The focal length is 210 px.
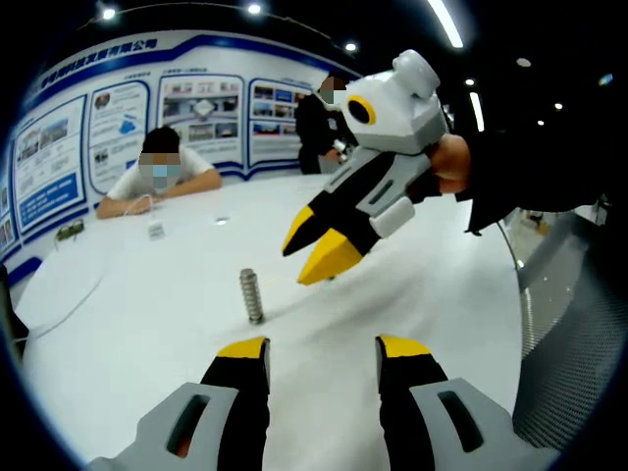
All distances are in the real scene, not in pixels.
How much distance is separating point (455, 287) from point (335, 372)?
7.92 inches

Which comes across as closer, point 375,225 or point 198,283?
point 375,225

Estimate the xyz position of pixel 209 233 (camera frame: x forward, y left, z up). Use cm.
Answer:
(39.1, 22.6, 1.6)

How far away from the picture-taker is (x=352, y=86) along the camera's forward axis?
4.91 inches

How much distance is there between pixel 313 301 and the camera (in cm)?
22.0

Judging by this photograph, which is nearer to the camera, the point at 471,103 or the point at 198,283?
the point at 198,283

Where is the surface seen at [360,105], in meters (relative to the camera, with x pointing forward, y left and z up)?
(0.127, -0.031, 0.099)

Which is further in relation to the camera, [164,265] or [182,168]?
[182,168]

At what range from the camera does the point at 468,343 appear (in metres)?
0.147

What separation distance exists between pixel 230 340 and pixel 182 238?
29.7cm

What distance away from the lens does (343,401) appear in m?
0.114

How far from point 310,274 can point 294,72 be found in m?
2.937

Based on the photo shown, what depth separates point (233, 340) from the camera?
163 millimetres

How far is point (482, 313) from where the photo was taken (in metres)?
0.180

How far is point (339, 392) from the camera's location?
0.402 ft

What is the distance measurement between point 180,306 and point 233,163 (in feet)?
7.209

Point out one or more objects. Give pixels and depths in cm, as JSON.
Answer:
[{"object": "spring", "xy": [251, 294], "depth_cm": 17.1}]

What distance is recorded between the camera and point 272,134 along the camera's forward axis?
2.224 m
